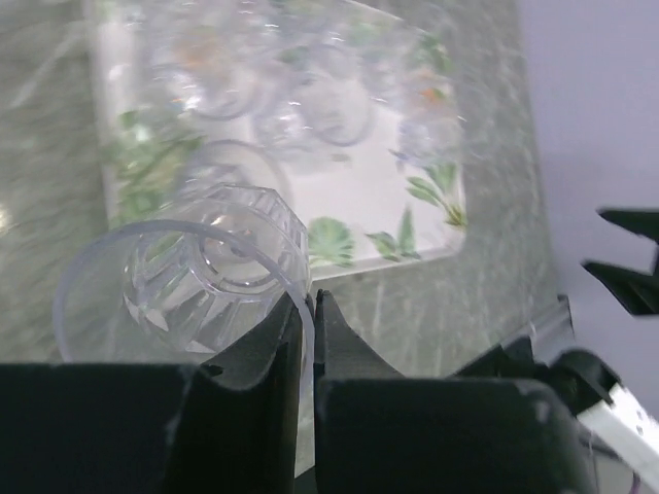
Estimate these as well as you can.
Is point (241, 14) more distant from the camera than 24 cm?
yes

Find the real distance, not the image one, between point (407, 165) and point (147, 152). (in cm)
Roughly 31.5 cm.

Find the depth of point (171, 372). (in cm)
I'd estimate 3.4 cm.

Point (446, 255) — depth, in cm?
About 56.9 cm.

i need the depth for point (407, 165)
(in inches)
20.3 in, roughly.

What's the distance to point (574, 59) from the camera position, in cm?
Roughly 71.7 cm.

